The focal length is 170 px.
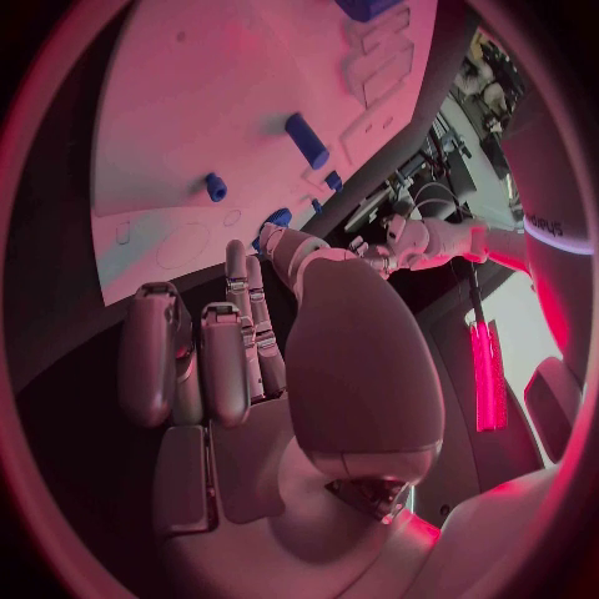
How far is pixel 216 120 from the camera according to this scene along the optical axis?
7.0 centimetres

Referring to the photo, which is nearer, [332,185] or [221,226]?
[221,226]

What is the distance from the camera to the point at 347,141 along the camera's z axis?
18.6 centimetres

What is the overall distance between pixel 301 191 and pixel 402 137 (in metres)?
0.329

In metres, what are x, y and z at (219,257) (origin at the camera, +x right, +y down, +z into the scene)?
(-0.117, -0.050, 0.240)

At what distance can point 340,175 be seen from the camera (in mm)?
272

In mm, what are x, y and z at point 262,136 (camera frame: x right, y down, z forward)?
(-25, -98, 104)

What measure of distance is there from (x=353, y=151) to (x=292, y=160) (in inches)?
5.21

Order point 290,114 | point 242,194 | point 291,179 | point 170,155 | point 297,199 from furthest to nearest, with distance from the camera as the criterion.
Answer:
point 297,199, point 291,179, point 242,194, point 290,114, point 170,155

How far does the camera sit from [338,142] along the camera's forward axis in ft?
0.613

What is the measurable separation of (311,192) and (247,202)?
0.142 meters

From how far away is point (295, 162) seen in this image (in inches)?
6.62

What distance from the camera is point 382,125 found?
0.621 ft

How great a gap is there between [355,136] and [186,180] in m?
0.214

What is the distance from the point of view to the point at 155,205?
8.2cm

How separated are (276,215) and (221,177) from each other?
14.0cm

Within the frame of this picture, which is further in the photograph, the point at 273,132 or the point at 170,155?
the point at 273,132

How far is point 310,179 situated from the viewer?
0.722 ft

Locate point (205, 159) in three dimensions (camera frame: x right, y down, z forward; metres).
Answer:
(-0.059, -0.074, 0.087)

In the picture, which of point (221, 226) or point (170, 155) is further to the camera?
point (221, 226)

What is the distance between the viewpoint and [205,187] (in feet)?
0.352

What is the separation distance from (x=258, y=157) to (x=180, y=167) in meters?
0.068

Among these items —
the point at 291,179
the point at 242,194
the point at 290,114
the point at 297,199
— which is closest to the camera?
the point at 290,114
